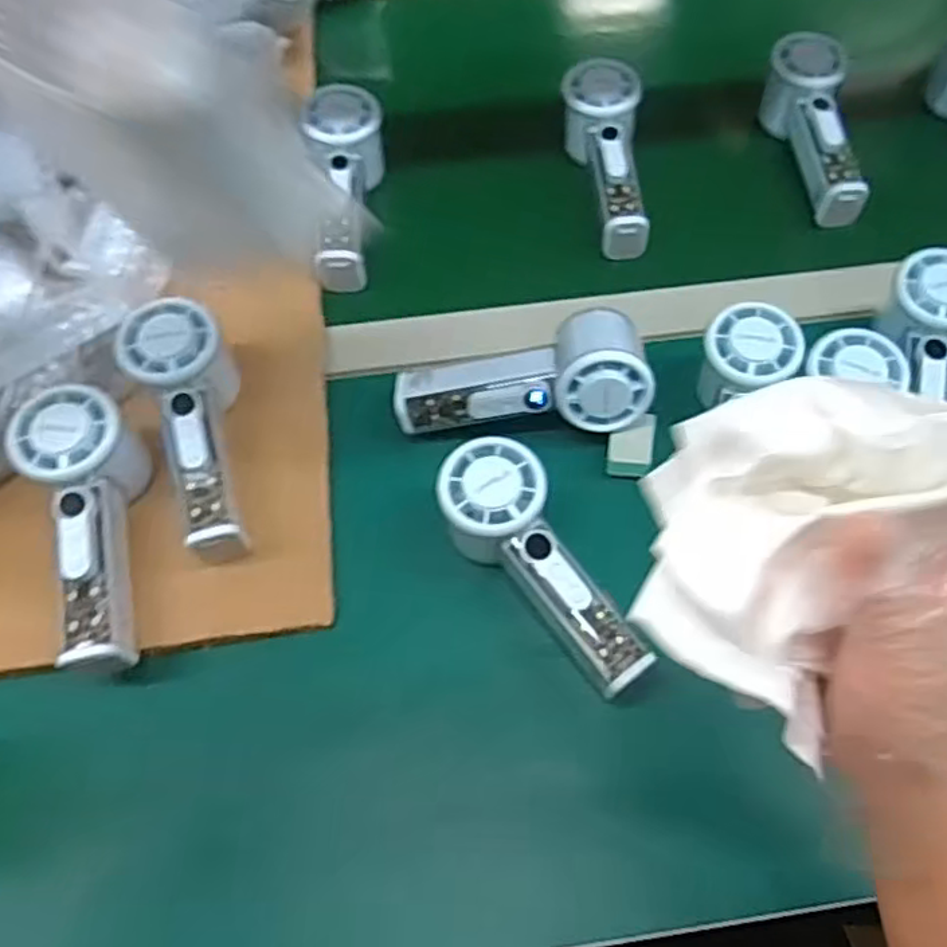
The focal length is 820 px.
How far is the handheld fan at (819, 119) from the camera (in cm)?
62.1
